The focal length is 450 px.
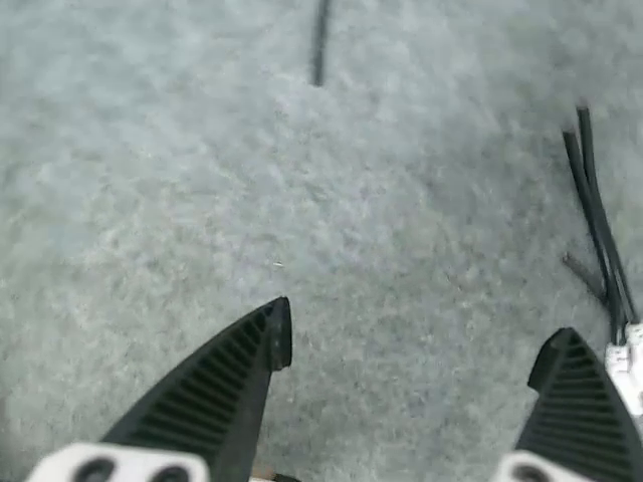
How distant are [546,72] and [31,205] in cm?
25.5

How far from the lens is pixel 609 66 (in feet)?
0.71

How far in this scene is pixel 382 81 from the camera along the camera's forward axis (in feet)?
0.70

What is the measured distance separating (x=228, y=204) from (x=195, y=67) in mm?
64

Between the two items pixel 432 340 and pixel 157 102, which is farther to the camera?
pixel 432 340

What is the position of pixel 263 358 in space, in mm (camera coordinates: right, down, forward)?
(-16, 28, 109)

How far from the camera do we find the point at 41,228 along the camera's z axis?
0.730 feet

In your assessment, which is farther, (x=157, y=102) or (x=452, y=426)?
(x=452, y=426)

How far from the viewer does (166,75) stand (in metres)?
0.21

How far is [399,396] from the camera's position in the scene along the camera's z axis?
0.811 feet

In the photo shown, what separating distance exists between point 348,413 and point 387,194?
0.12 m

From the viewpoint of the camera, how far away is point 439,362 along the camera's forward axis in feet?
0.80

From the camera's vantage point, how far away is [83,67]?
0.681 ft

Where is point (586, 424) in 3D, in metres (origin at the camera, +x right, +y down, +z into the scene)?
(0.048, 0.034, 0.085)

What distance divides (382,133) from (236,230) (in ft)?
0.28

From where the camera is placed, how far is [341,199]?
0.23 metres

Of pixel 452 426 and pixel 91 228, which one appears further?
pixel 452 426

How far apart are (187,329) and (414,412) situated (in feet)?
0.43

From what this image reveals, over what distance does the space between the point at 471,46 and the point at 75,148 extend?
0.630 ft

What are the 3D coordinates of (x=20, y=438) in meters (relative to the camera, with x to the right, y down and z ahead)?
(-0.168, 0.107, 0.244)

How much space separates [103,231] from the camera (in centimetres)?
22.4
